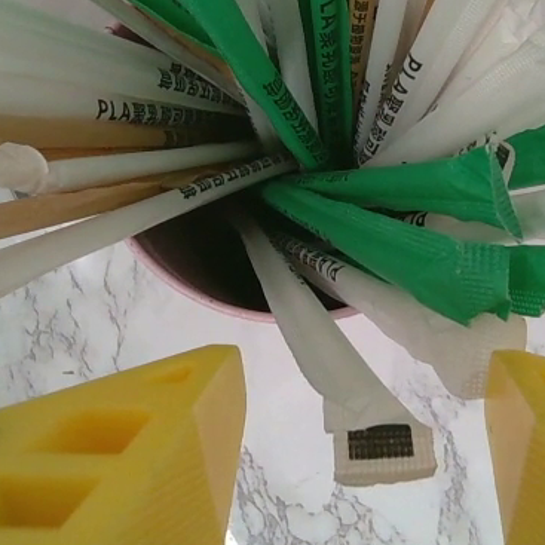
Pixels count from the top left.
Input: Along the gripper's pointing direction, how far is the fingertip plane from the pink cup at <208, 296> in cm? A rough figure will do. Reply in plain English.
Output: Roughly 4 cm ahead of the tips.
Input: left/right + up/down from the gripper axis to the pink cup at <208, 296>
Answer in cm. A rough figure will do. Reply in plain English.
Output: The gripper should go 4 cm to the left and 2 cm down.
